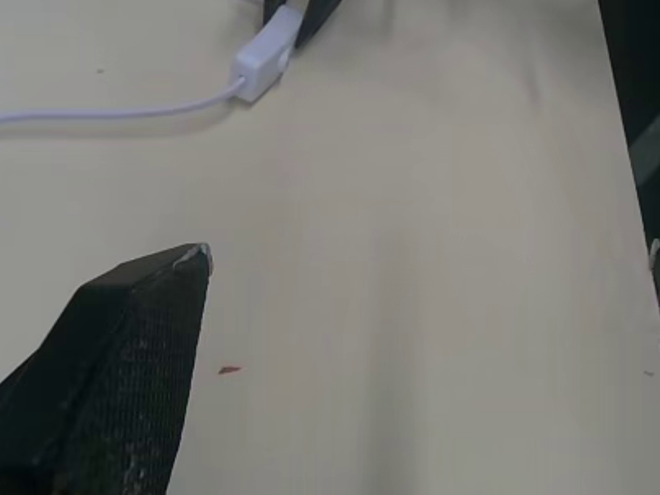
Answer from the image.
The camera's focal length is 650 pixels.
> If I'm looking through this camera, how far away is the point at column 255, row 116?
325 mm
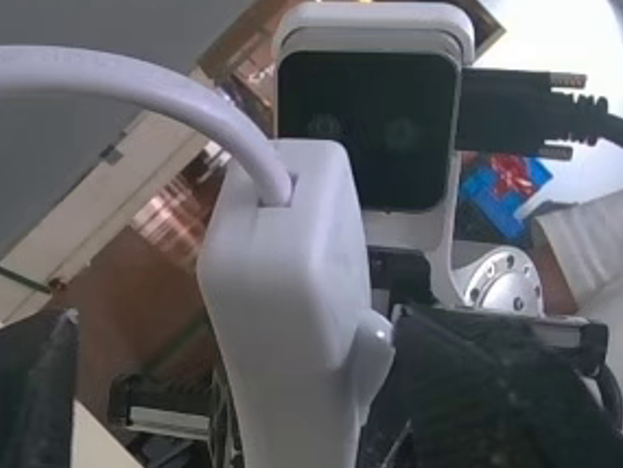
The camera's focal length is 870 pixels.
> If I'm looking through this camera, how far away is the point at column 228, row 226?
94 mm
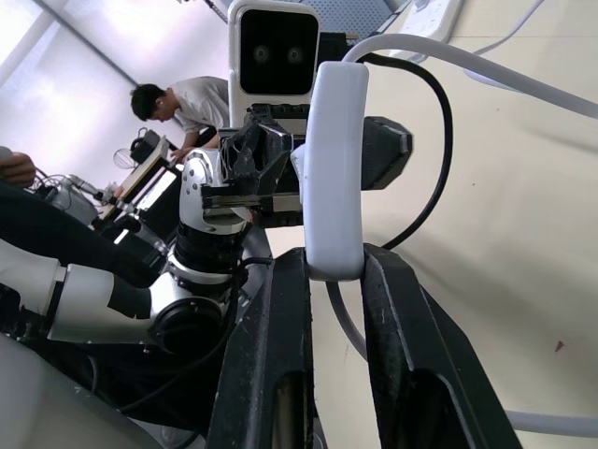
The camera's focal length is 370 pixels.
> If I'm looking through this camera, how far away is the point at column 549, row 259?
232 mm
